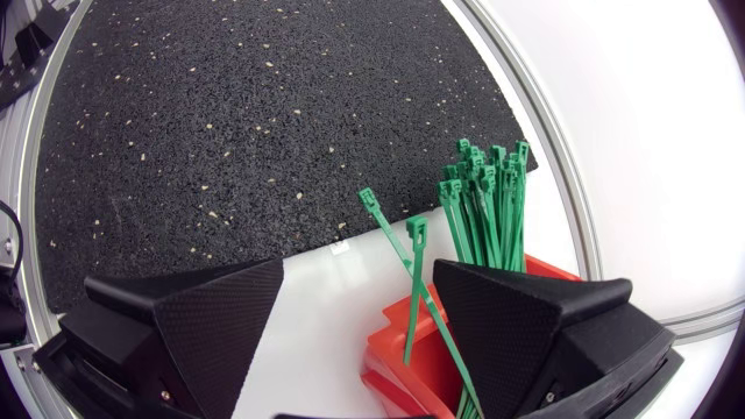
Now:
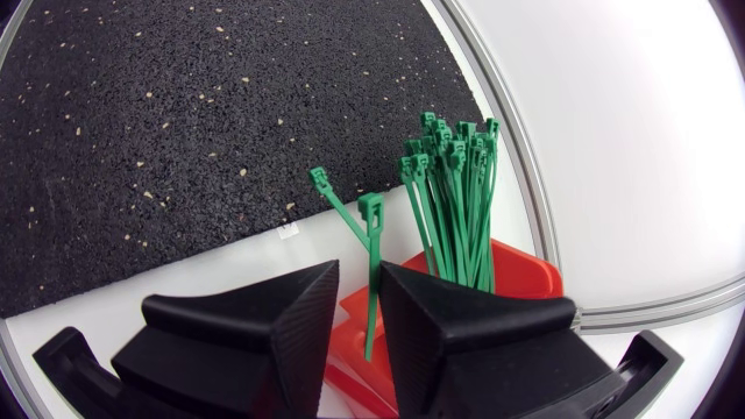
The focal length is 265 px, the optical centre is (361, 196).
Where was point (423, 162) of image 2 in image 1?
[456, 187]
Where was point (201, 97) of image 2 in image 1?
[258, 128]
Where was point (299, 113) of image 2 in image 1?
[348, 141]
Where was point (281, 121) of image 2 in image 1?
[332, 149]
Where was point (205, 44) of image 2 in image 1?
[257, 79]
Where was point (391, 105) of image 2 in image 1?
[433, 129]
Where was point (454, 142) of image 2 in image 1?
[485, 167]
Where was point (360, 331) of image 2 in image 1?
[400, 335]
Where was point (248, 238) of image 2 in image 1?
[303, 253]
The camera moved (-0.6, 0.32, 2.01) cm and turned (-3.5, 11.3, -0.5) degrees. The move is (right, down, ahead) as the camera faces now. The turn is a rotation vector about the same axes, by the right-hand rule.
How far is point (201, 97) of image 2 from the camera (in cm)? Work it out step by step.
Match in image 1: (258, 128)
Lens distortion: too large to triangulate
Depth ≈ 14.8 cm
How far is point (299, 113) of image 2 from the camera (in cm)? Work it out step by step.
Match in image 1: (348, 141)
Lens distortion: small
Corrected for the turn = (348, 141) rotated by (3.5, -11.3, 0.5) degrees = (294, 122)
Disparity in y = 122 - 113 = 9 px, too small to triangulate
Depth ≈ 18.8 cm
